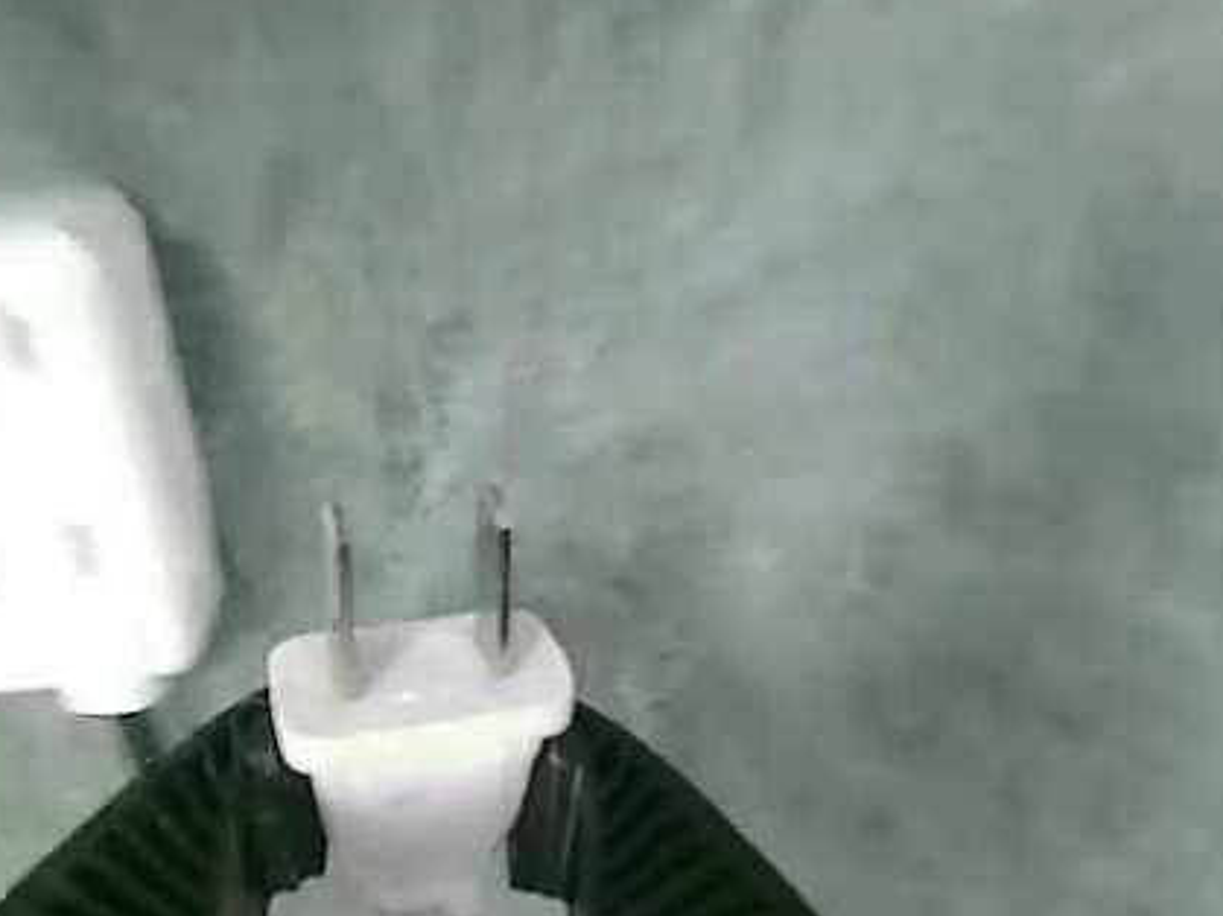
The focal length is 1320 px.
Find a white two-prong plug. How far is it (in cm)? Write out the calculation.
Pixel: (418, 727)
Endpoints: (316, 791), (574, 688)
Size in the image = √((574 - 316)² + (791 - 688)²) = 278 px
Physical size ≈ 2.5 cm
Depth = focal length × physical size / size in the image = 1320 × 2.5 / 278 = 11.9 cm
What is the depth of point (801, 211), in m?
0.15
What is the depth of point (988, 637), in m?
0.18
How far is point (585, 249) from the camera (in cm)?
15.4
